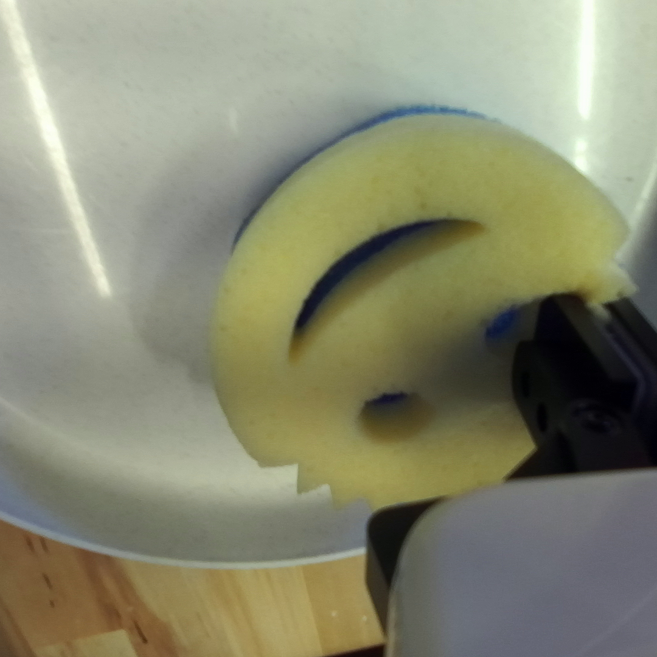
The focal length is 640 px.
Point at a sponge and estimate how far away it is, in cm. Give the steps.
Location: (395, 347)
Edges: (298, 482), (517, 131)
Span in the image = sqrt((517 - 298)^2 + (482 - 131)^2) = 414 px
True span ≈ 10.1 cm
Depth = focal length * true span / span in the image = 640 * 10.1 / 414 = 15.6 cm
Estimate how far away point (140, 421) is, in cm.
19.8
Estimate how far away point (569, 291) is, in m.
0.145
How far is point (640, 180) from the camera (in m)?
0.182
